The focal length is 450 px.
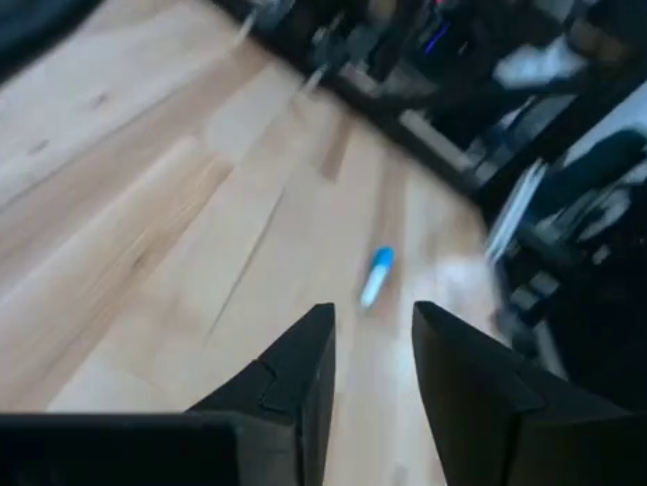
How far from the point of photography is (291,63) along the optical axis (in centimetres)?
59.8

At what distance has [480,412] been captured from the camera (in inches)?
2.70

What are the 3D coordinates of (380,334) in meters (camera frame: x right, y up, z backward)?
(0.044, -0.070, -0.341)

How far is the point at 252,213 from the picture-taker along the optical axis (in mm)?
345

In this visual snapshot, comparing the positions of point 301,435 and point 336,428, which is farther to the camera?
point 336,428

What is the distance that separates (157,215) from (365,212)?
0.741 feet

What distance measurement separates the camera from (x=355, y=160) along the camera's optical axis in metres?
0.525

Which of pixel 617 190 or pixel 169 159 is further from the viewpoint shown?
pixel 617 190

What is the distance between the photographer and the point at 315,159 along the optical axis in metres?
0.466

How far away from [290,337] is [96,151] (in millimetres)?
260

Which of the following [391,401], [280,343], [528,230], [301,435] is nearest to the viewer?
[301,435]

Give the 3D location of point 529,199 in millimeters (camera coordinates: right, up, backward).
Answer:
(289, 60, -621)

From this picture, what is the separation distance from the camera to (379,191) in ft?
1.673

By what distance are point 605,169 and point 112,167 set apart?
2.497 metres

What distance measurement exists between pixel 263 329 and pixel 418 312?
18.6 centimetres

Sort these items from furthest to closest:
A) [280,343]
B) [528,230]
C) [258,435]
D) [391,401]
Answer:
[528,230]
[391,401]
[280,343]
[258,435]

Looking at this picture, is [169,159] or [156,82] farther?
[156,82]

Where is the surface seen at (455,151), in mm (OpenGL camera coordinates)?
(194, 134, -653)

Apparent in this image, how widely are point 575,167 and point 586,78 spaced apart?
192.5 centimetres

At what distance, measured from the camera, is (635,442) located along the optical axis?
0.038m

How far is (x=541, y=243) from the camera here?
0.700m

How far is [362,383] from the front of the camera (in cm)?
29.6

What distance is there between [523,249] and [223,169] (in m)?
0.530
